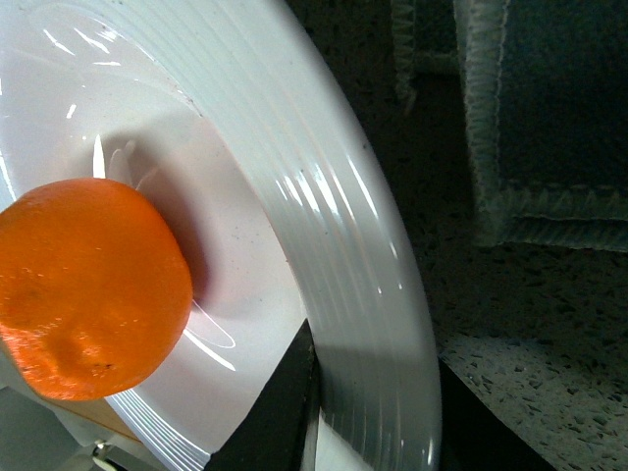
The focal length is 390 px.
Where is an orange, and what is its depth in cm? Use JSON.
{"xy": [96, 284], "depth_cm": 11.4}
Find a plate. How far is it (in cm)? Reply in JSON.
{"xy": [242, 64], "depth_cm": 6.3}
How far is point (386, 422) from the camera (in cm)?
7.4
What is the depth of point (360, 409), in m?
0.078
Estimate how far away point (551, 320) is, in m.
0.094
